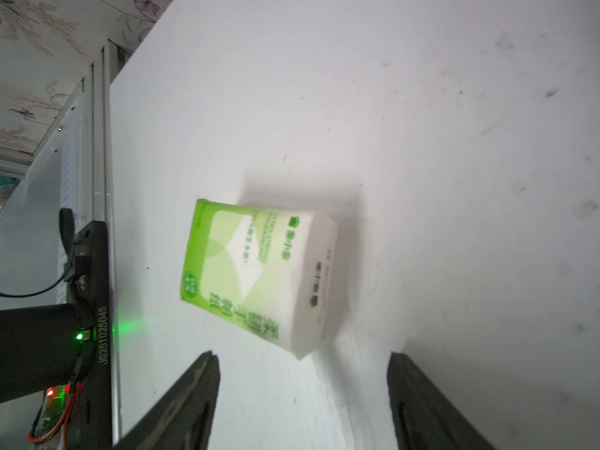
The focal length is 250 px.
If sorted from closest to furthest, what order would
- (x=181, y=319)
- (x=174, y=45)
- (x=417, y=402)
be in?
(x=417, y=402)
(x=181, y=319)
(x=174, y=45)

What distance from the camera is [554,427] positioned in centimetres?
7.6

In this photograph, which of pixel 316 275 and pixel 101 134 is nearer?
pixel 316 275

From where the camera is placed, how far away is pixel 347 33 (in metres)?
0.128

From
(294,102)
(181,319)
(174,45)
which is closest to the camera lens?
(294,102)

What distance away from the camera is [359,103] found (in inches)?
4.72

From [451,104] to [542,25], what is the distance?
1.33 inches

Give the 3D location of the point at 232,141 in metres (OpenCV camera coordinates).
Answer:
(-0.044, -0.051, 0.165)

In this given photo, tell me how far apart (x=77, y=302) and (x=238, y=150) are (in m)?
0.200

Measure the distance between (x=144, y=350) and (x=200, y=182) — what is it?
0.128 meters

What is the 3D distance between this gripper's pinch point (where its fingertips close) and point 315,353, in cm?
2.4

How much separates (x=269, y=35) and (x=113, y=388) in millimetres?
274

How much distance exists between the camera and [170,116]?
0.693ft

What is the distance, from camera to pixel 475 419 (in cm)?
8.5

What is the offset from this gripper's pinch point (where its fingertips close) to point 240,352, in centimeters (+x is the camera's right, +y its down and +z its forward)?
(-3.2, 1.6, 4.6)

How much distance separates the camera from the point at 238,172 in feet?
0.519

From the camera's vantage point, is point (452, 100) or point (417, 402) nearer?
point (417, 402)

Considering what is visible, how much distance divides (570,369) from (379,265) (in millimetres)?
61

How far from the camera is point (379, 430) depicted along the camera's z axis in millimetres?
100

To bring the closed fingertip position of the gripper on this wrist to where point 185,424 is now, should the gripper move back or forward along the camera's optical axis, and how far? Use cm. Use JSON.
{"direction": "back", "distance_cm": 2.5}

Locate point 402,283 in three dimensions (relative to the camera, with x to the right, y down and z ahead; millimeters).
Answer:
(41, 22, 102)

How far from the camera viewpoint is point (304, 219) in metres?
0.101

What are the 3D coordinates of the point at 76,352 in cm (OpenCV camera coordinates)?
(-18.6, 9.9, 20.6)

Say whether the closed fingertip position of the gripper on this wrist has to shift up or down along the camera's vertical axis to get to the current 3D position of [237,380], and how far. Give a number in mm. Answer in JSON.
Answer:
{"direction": "down", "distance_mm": 30}

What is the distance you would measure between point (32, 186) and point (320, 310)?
21.95 inches

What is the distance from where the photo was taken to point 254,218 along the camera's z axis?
112 mm

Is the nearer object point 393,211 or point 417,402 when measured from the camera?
point 417,402
